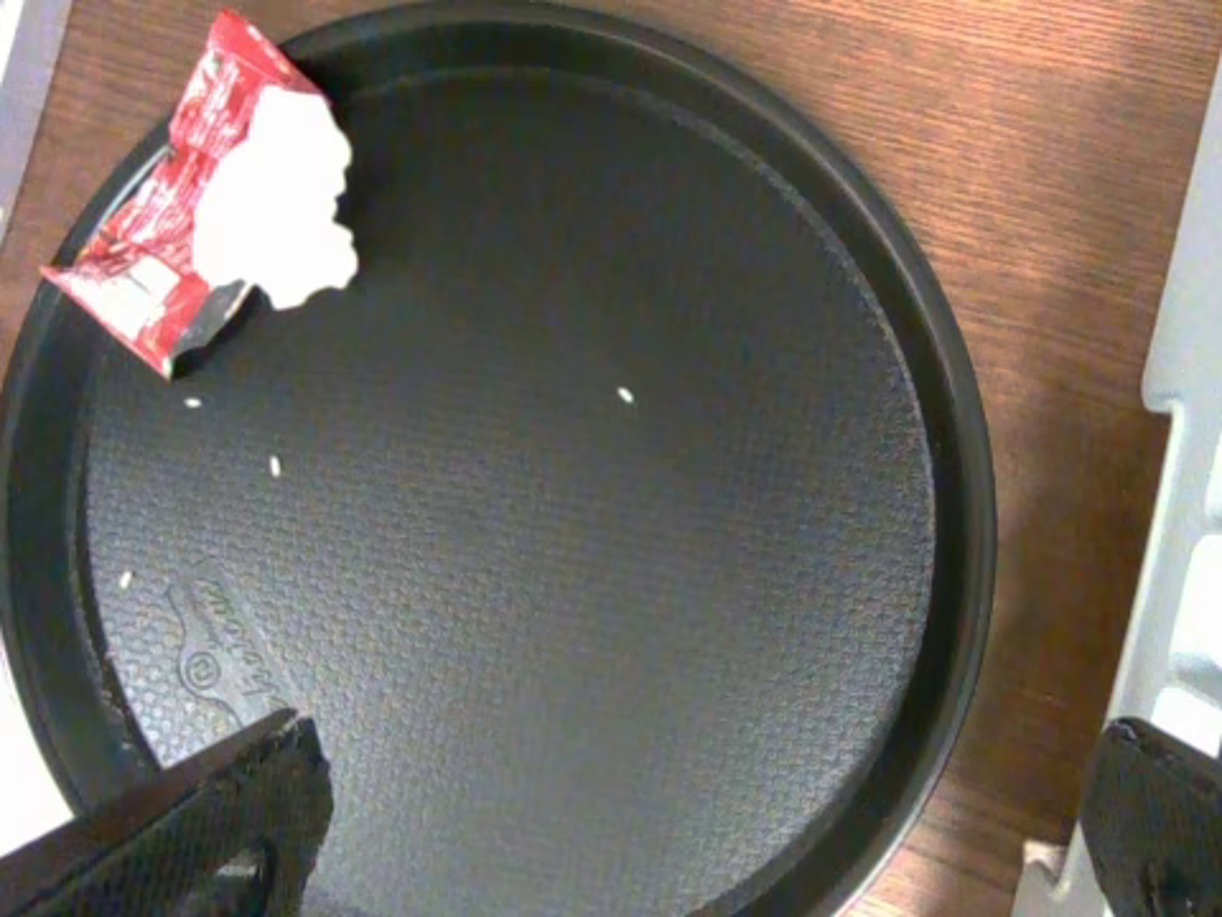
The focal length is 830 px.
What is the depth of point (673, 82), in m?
0.281
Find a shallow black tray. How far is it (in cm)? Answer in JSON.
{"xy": [596, 574], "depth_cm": 29.2}
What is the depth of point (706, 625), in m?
0.286
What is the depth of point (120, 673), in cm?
32.0
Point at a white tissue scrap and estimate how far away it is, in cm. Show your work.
Position in the image: (268, 238)
Edge pixels: (276, 87), (276, 306)
Span in the image = 306 - 87 = 219 px
Actual span ≈ 7.3 cm
Distance from the camera = focal length × actual span / span in the image = 830 × 7.3 / 219 = 27.7 cm
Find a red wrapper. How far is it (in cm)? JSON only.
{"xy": [133, 281], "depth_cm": 29.9}
